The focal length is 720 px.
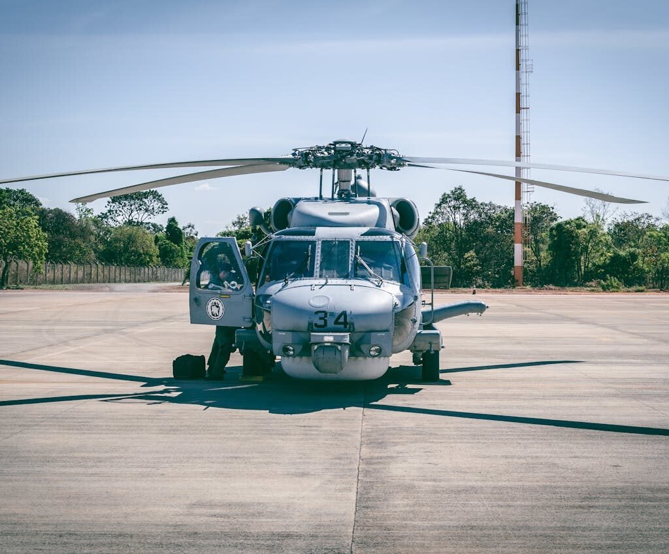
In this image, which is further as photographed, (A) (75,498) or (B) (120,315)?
(B) (120,315)

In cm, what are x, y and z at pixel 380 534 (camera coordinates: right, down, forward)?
(30, 169, 477)

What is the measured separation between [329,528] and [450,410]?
175 inches

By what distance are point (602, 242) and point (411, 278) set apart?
54.6 metres

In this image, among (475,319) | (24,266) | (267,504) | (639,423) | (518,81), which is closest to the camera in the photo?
(267,504)

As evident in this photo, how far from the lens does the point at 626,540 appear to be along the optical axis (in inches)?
184

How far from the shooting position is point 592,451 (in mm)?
7023

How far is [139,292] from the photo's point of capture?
163 ft

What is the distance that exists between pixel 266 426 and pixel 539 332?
14255mm

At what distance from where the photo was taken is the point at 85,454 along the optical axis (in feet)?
22.4

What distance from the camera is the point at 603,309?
31719mm

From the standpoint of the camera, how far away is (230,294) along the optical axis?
35.3 feet

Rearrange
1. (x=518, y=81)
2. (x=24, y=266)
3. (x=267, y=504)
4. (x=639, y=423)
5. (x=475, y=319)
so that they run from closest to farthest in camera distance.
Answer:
1. (x=267, y=504)
2. (x=639, y=423)
3. (x=475, y=319)
4. (x=518, y=81)
5. (x=24, y=266)

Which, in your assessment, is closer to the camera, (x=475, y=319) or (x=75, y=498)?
(x=75, y=498)

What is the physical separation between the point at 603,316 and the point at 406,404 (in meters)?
20.0

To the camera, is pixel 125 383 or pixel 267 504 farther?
pixel 125 383

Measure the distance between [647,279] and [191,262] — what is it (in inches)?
2085

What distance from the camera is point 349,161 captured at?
37.0 ft

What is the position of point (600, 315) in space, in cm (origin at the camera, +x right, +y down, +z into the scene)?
(1013, 148, 2758)

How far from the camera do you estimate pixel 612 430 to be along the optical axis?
798 centimetres

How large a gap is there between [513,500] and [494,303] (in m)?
31.1

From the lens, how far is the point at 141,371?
495 inches

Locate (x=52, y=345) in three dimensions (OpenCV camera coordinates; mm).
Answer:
(-6544, 1585, 16828)
